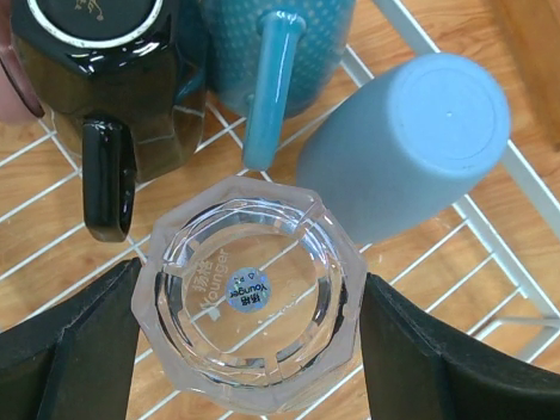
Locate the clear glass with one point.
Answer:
(248, 297)

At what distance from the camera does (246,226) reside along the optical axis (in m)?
0.13

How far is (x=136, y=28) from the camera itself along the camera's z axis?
0.16m

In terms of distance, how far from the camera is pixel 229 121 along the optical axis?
0.32m

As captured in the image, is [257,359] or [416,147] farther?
[416,147]

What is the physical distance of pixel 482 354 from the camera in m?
0.09

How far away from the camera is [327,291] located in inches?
5.14

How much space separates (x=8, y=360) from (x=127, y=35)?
0.399 ft

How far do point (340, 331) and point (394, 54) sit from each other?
11.18 inches

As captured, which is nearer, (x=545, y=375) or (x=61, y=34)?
(x=545, y=375)

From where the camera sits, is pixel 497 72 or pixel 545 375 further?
pixel 497 72

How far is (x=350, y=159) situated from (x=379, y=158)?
0.02 metres

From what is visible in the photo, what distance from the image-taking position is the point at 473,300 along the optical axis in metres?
0.33

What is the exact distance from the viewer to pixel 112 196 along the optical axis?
7.80 inches

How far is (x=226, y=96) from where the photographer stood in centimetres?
25.9

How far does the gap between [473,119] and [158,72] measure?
12.1cm

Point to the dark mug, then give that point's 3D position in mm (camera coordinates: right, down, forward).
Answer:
(105,29), at (-60, -62, 157)

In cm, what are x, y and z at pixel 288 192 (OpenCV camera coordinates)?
(0.2, -0.5, 13.6)

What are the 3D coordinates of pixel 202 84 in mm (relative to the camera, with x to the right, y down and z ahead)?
(-37, -59, 219)
